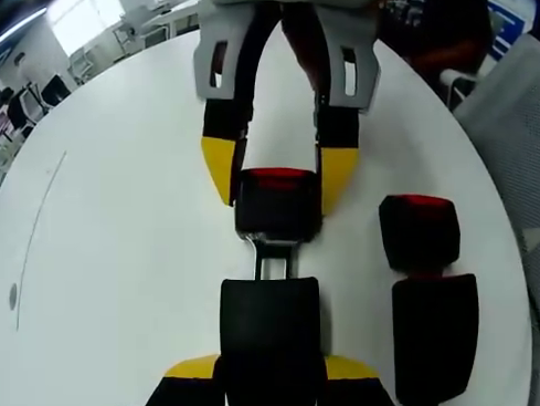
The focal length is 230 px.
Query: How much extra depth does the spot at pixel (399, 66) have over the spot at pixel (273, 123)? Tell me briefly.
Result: About 0.064 meters.
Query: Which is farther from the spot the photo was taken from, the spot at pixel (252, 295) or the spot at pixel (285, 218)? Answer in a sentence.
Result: The more distant is the spot at pixel (285, 218).
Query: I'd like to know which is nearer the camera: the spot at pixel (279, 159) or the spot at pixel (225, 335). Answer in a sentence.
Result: It's the spot at pixel (225, 335).
